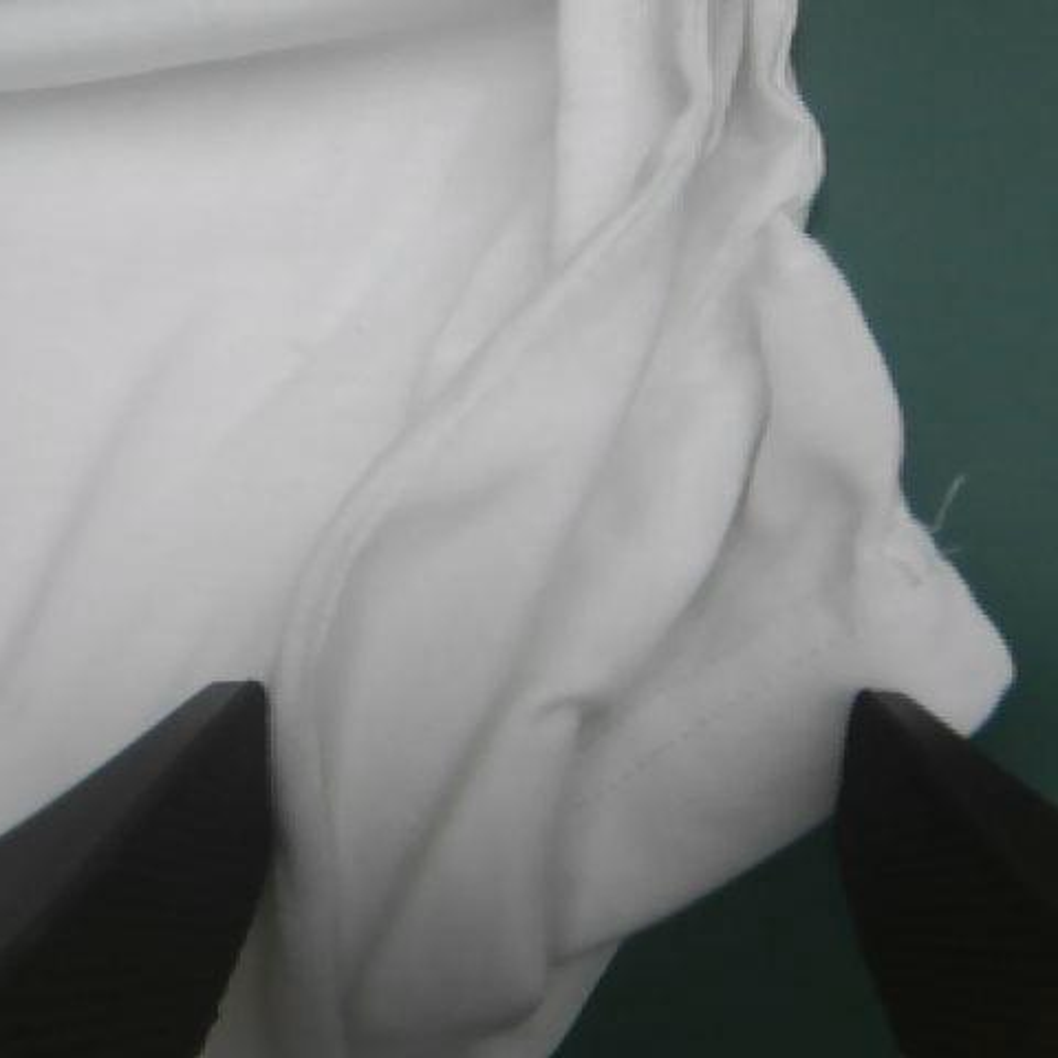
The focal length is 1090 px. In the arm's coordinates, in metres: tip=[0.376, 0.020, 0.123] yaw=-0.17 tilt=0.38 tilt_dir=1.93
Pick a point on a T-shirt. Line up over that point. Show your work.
T-shirt: at (397, 362)
Going straight down, the gripper lands at: (601, 693)
Gap right in the image ≈ -0.029 m
Gap up in the image ≈ 0.048 m
Image right, in the arm's axes = (cos(yaw), sin(yaw)) = (cos(-0.17), sin(-0.17)) = (0.986, -0.169)
Image up, in the arm's axes = (-sin(yaw), cos(yaw)) = (0.169, 0.986)
Move = gap right × image right + gap up × image up = -0.029 × (0.986, -0.169) + 0.048 × (0.169, 0.986) = (-0.020, 0.052) m
New position = tip + move = (0.376, 0.020) + (-0.020, 0.052) = (0.356, 0.072) m
Length of the move = √((-0.020)² + 0.052²) = 0.056 m
Already lined up (within 0.02 m)? 0.056 ≥ 0.02, so no
